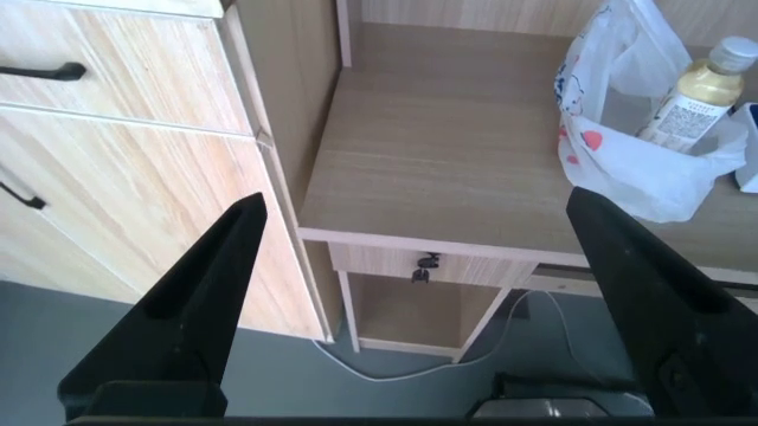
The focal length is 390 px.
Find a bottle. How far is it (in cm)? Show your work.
Location: (699, 101)
Opposite edges: (680, 77), (725, 111)
Size in the image = √((725 - 680)² + (111 - 77)²) = 56 px
Physical size ≈ 6.1 cm
Depth = focal length · physical size / size in the image = 390 · 6.1 / 56 = 42.5 cm
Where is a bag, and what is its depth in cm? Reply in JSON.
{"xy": [628, 57], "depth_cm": 59.3}
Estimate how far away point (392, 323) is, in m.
1.007
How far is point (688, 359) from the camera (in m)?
0.078
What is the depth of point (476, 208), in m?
0.494
